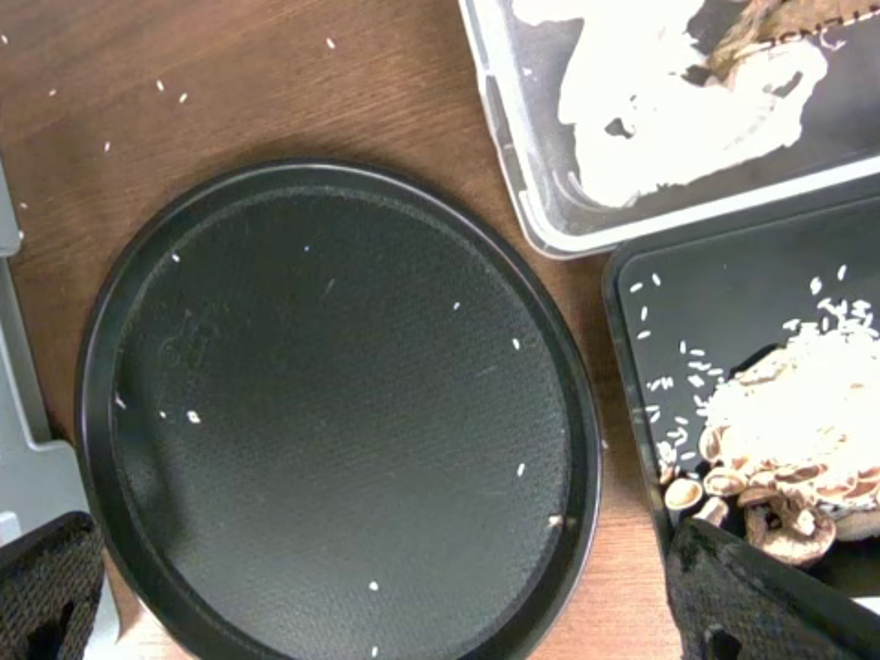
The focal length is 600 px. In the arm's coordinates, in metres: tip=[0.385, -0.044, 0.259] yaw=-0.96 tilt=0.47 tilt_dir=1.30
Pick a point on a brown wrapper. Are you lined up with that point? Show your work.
Brown wrapper: pixel (770, 28)
Spot straight below the gripper: (524, 360)
Error right in the image ≈ 0.110 m
Error up in the image ≈ 0.161 m
Image right, in the arm's axes = (cos(yaw), sin(yaw)) = (cos(-0.96), sin(-0.96)) = (0.574, -0.819)
Image up, in the arm's axes = (-sin(yaw), cos(yaw)) = (0.819, 0.574)
Move = error right × image right + error up × image up = 0.110 × (0.574, -0.819) + 0.161 × (0.819, 0.574) = (0.195, 0.002) m
Goal = tip + move = (0.385, -0.044) + (0.195, 0.002) = (0.580, -0.042) m
Length of the move = √(0.195² + 0.002²) = 0.195 m
Lined up (within 0.02 m)? 0.195 ≥ 0.02, so no
